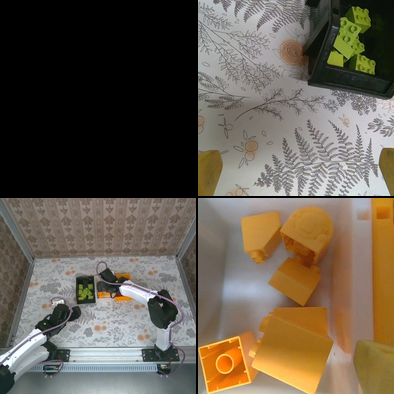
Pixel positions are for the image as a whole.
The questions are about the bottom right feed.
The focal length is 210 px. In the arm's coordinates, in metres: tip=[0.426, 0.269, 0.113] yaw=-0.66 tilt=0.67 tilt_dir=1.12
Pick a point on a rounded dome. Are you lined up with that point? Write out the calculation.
Rounded dome: pixel (307, 233)
Where the gripper would land if it went straight down: (281, 342)
Offset right in the picture ≈ 0.019 m
Offset up in the picture ≈ 0.070 m
Picture right, in the arm's axes = (cos(yaw), sin(yaw)) = (cos(-0.66), sin(-0.66)) = (0.790, -0.613)
Picture up, in the arm's axes = (-sin(yaw), cos(yaw)) = (0.613, 0.790)
Move = offset right × picture right + offset up × picture up = 0.019 × (0.790, -0.613) + 0.070 × (0.613, 0.790) = (0.058, 0.044) m
Target = tip + move = (0.426, 0.269) + (0.058, 0.044) = (0.484, 0.313) m
Length of the move = √(0.058² + 0.044²) = 0.073 m
Lined up (within 0.02 m)? 0.073 ≥ 0.02, so no
